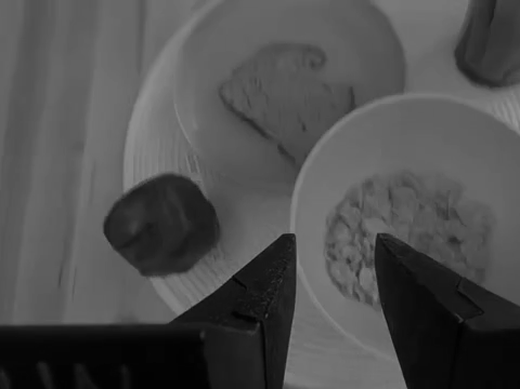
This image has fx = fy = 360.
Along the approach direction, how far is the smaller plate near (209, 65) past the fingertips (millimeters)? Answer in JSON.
{"result_mm": 224}
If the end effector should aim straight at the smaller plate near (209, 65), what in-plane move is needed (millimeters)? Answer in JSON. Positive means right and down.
{"right_mm": -97, "down_mm": -54}
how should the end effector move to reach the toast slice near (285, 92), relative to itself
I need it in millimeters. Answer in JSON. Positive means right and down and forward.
{"right_mm": -31, "down_mm": -34, "forward_mm": 195}
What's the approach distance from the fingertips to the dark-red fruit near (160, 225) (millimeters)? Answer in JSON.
{"result_mm": 88}
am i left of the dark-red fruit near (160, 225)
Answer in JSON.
{"result": false}
